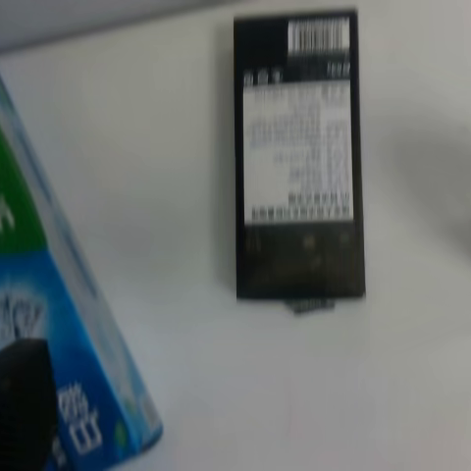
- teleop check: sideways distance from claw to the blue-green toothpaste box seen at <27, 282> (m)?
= left: 0.12
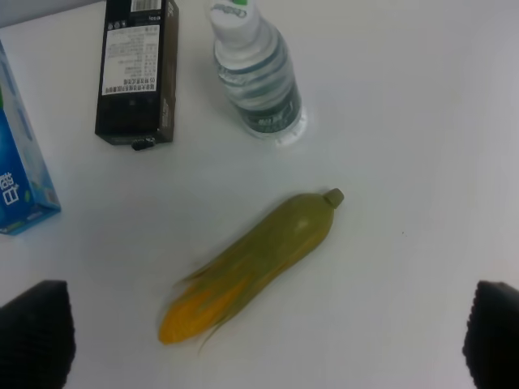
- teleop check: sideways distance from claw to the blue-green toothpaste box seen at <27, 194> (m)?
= left: 0.21
